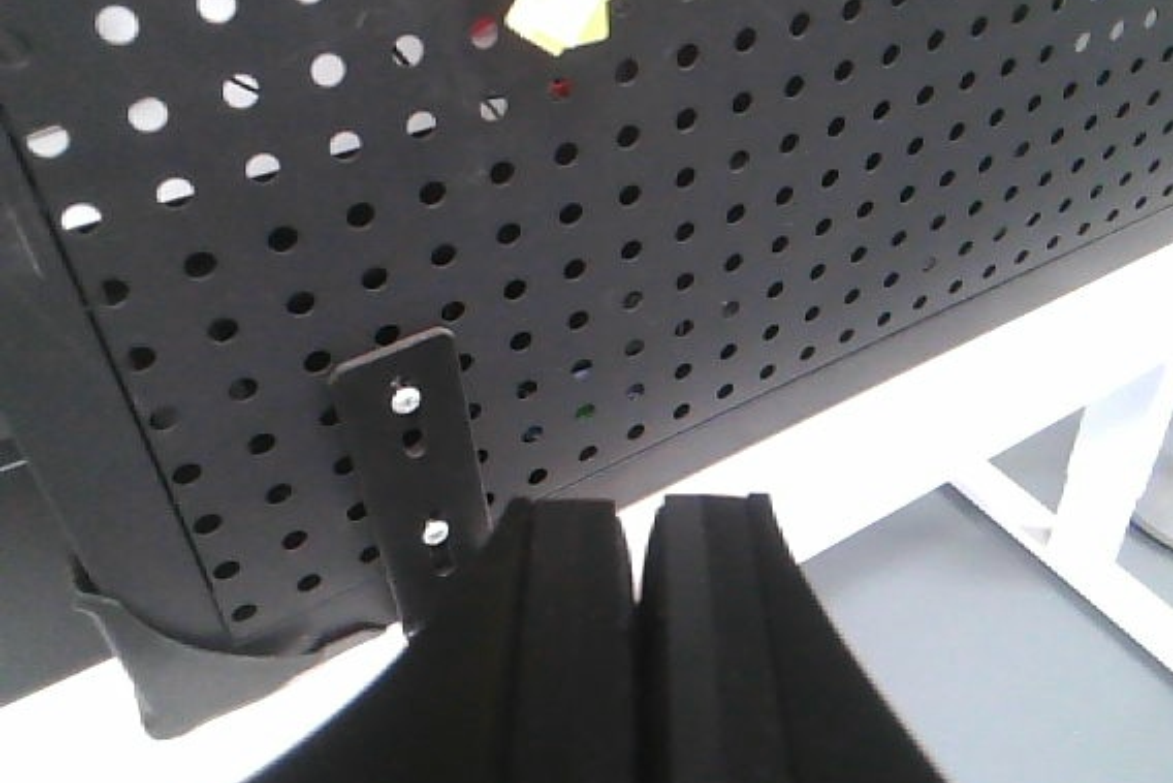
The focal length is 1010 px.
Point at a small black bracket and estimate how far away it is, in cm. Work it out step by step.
Location: (401, 403)
Edges: (366, 499), (476, 465)
Span in pixels = sqrt((476 - 366)^2 + (499 - 465)^2) = 115 px
Physical span: about 2.8 cm
Depth = focal length * physical span / span in pixels = 1010 * 2.8 / 115 = 24.6 cm
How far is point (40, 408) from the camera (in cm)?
19.5
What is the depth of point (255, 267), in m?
0.203
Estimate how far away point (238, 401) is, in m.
0.217
